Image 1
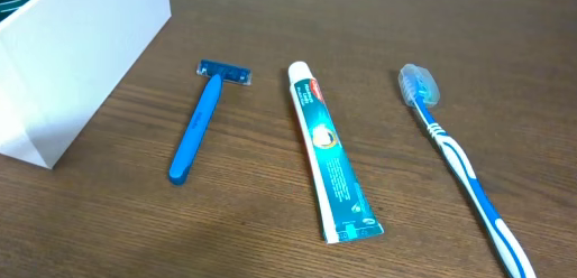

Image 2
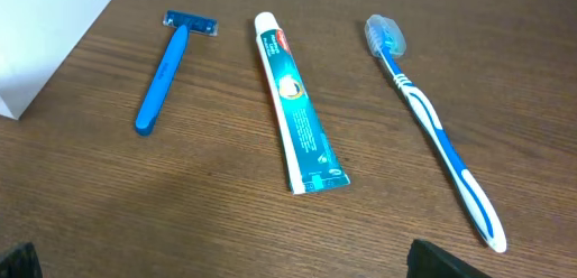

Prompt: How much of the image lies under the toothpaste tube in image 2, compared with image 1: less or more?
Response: more

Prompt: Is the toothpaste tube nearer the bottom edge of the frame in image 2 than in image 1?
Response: no

